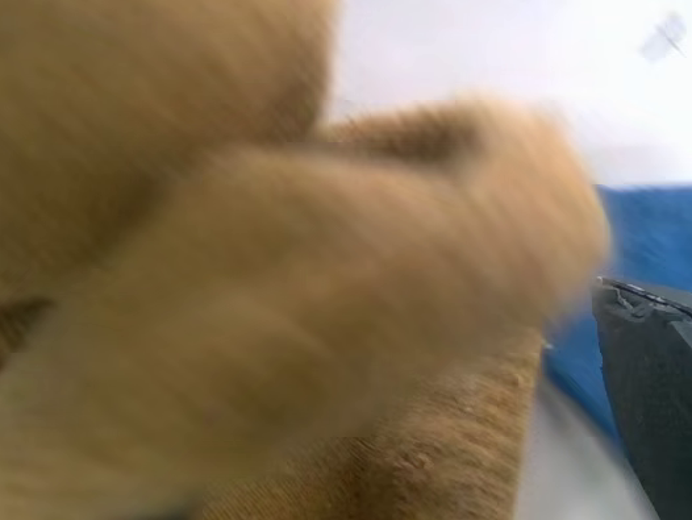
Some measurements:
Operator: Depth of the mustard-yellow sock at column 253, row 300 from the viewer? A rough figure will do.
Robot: 5 cm
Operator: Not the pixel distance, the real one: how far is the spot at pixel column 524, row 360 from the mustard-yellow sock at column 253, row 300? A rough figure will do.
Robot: 7 cm
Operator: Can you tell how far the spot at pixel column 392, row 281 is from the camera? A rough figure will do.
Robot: 5 cm
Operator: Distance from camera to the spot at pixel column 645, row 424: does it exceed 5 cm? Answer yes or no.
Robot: Yes
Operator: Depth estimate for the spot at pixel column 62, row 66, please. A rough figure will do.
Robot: 5 cm
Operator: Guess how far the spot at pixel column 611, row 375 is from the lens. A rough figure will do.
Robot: 9 cm
